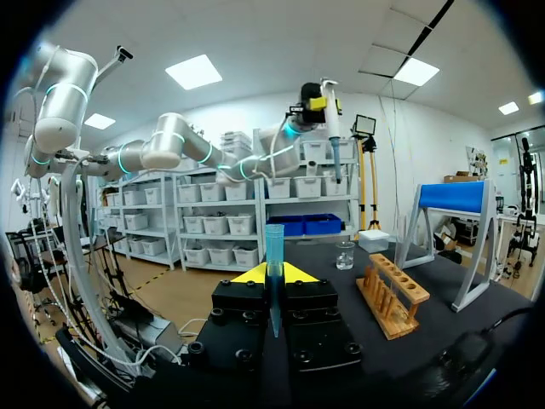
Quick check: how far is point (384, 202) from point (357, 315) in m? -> 2.57 metres.
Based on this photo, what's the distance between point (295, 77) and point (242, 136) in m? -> 1.16 metres.
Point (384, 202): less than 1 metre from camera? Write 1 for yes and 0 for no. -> 0
